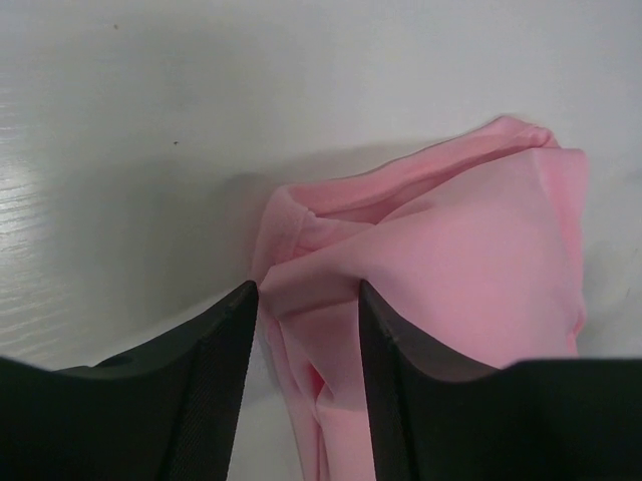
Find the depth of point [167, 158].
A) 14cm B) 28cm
A
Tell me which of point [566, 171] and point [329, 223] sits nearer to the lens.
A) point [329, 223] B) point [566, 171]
A
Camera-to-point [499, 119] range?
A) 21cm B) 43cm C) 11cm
A
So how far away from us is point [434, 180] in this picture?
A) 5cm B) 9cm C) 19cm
C
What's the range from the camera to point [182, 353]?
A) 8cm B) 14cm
A
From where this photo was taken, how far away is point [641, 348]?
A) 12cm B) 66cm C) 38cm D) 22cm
C
